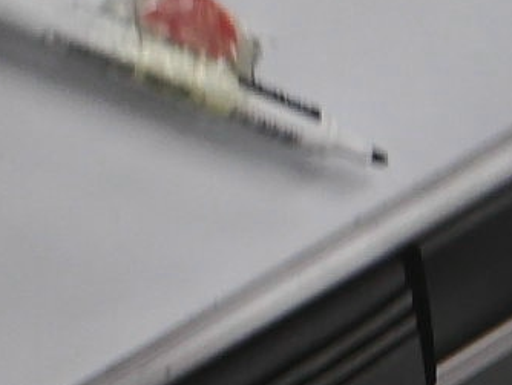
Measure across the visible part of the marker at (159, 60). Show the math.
Actual size ≈ 1.4 cm
Edge pixels: (149, 86), (167, 41)
Size in pixels = √((167 − 149)² + (86 − 41)²) = 48 px
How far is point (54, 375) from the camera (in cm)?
26.1
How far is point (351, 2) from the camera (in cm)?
24.2
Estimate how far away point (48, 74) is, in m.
0.22
